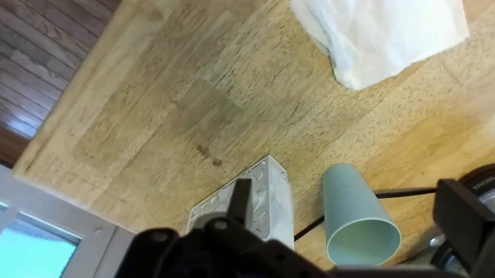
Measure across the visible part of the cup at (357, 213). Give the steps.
Physical size ~ 7.5 cm
Edge pixels: (324, 215), (387, 213)
Size in the image = sqrt((387 - 324)**2 + (215 - 213)**2) = 63 px
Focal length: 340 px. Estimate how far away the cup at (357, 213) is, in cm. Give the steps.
Distance from the camera = focal length * physical size / size in the image = 340 * 7.5 / 63 = 40.5 cm
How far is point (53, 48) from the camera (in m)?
1.24
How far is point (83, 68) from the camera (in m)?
0.39
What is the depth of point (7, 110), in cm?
135.8
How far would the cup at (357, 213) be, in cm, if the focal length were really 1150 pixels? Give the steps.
Distance from the camera = focal length * physical size / size in the image = 1150 * 7.5 / 63 = 136.9 cm
